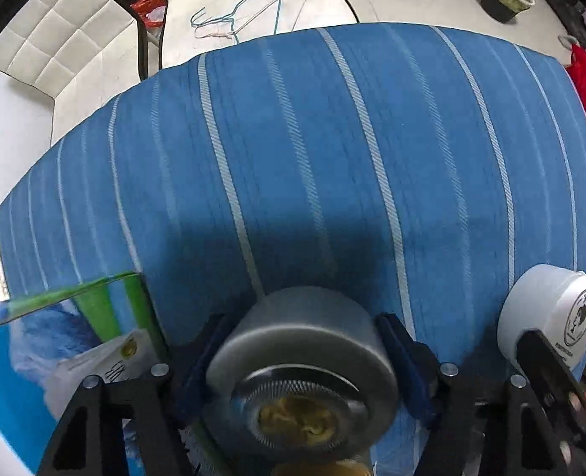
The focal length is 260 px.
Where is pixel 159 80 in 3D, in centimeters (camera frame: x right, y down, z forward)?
(-7.6, -9.0, 11.2)

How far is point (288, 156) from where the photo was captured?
108mm

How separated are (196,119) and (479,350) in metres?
0.193

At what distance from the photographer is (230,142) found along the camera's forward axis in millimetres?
110

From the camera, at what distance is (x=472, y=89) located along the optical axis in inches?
3.69

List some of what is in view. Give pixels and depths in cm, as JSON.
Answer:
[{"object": "blue striped cloth", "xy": [301, 151], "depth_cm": 10.7}, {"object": "grey round tin", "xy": [301, 358], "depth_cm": 7.1}]

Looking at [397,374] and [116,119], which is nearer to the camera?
[397,374]

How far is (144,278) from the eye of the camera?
12.2 cm

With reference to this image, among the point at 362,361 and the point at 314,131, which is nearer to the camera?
the point at 362,361

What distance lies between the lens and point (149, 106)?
113mm

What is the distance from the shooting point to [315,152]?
107mm

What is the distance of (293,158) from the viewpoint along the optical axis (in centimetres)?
10.8

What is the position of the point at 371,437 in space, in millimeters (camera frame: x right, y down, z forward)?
(28, 72, 70)

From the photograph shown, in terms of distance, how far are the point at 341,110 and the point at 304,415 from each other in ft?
0.395

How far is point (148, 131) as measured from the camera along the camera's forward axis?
0.375 feet

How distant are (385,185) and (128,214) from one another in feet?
0.427

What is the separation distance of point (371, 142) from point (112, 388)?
140 mm
